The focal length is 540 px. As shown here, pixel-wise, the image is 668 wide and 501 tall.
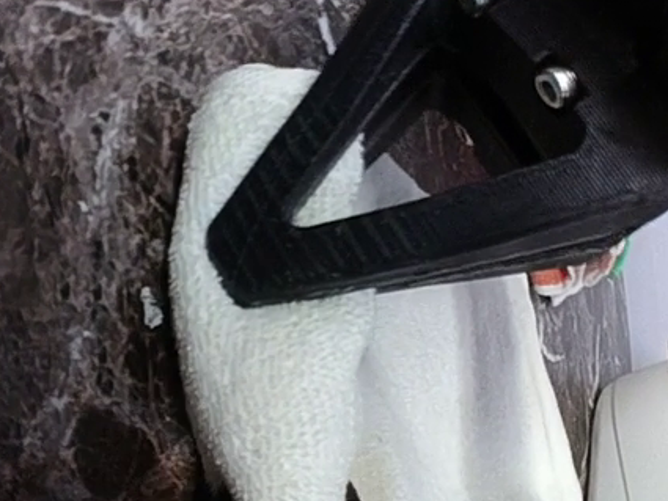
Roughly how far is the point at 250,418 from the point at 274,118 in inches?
2.21

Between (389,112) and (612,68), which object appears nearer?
(612,68)

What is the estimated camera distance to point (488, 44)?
0.084m

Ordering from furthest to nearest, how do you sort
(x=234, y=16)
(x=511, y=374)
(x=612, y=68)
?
(x=511, y=374) → (x=234, y=16) → (x=612, y=68)

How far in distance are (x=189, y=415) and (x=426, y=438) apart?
0.082 meters

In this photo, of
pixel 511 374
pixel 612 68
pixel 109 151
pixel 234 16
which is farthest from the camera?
pixel 511 374

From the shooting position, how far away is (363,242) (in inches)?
3.23

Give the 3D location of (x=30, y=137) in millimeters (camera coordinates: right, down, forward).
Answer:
(-54, -20, 84)

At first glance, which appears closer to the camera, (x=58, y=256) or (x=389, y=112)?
(x=58, y=256)

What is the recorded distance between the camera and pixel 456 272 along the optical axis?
3.67 inches

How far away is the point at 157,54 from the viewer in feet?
0.362

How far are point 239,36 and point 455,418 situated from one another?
0.130m

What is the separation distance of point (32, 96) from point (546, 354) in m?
0.270

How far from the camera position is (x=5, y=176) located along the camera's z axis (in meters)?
0.080

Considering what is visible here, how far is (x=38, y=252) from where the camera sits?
0.271ft

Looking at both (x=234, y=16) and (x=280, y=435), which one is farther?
(x=234, y=16)

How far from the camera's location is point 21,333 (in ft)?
0.255

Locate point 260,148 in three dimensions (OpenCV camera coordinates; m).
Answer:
(-0.014, -0.019, 0.100)

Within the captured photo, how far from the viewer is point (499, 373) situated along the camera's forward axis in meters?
0.192

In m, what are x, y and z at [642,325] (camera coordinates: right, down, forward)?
(0.352, 0.087, 0.544)

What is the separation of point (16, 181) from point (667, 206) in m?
0.105

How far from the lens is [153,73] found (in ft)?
0.356
